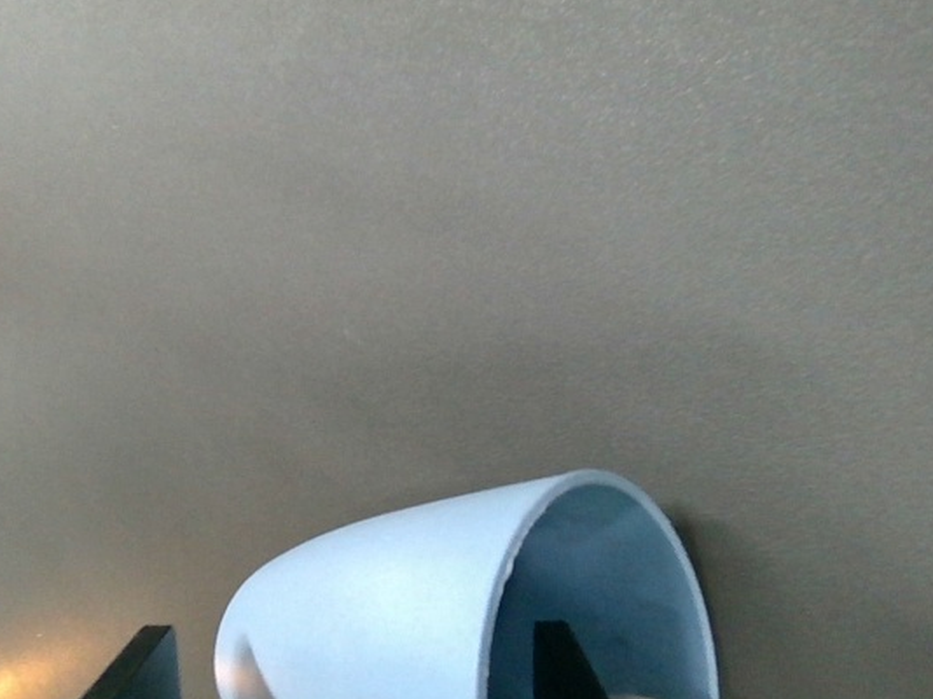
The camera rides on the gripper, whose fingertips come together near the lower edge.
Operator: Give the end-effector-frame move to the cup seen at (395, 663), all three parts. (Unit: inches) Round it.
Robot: right by 0 inches, up by 1 inch, back by 2 inches
